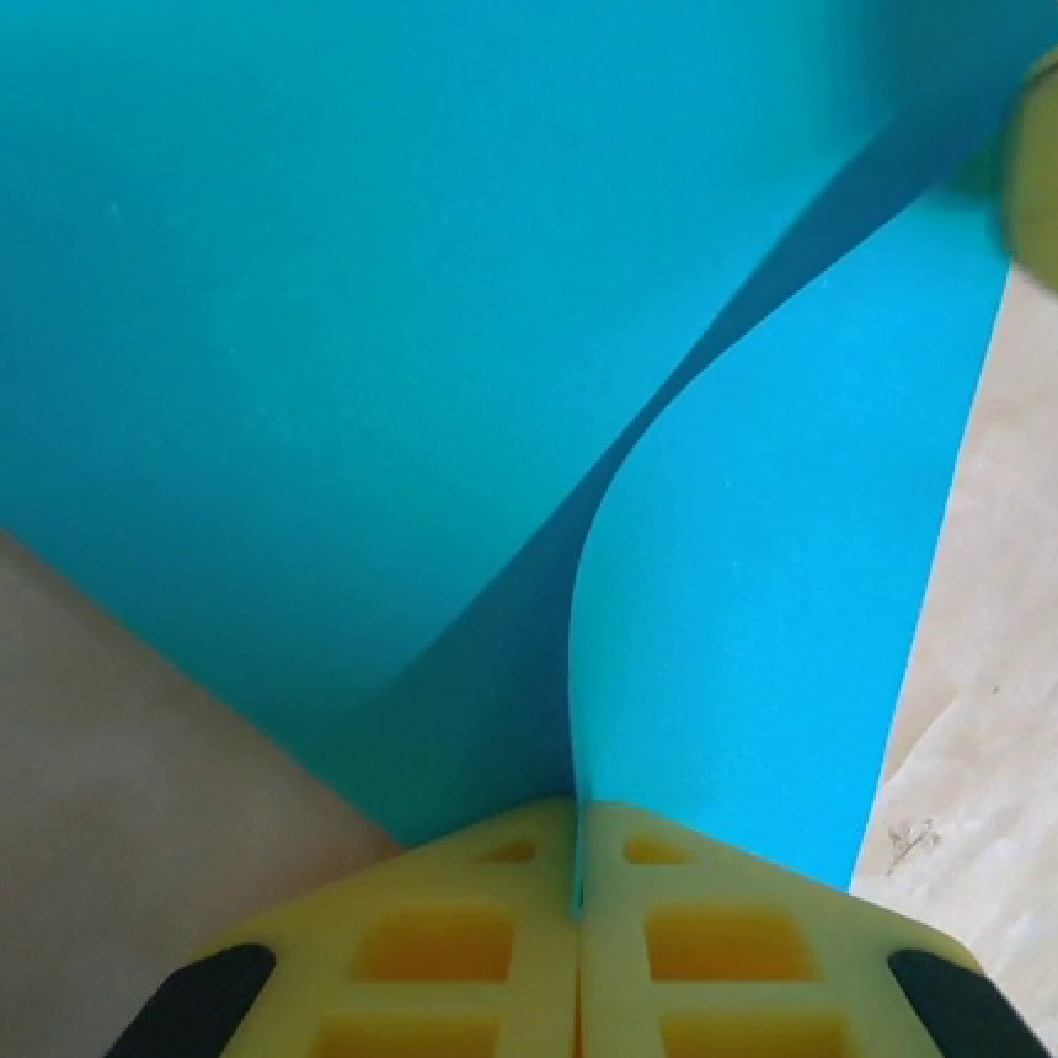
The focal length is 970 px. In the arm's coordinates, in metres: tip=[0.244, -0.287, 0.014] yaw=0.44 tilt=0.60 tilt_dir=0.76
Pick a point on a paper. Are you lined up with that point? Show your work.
Paper: pixel (298, 266)
Where the gripper would land if it went straight down: (574, 840)
Offset right in the image ~ -0.024 m
Offset up in the image ~ 0.055 m
Image right, in the arm's axes = (cos(yaw), sin(yaw)) = (cos(0.44), sin(0.44)) = (0.905, 0.426)
Image up, in the arm's axes = (-sin(yaw), cos(yaw)) = (-0.426, 0.905)
Move = offset right * image right + offset up * image up = -0.024 * (0.905, 0.426) + 0.055 * (-0.426, 0.905) = (-0.045, 0.040) m
Target = tip + move = (0.244, -0.287) + (-0.045, 0.040) = (0.199, -0.247) m
Length of the move = sqrt((-0.045)**2 + 0.040**2) = 0.060 m
Lined up (within 0.02 m)? 0.060 >= 0.02, so no
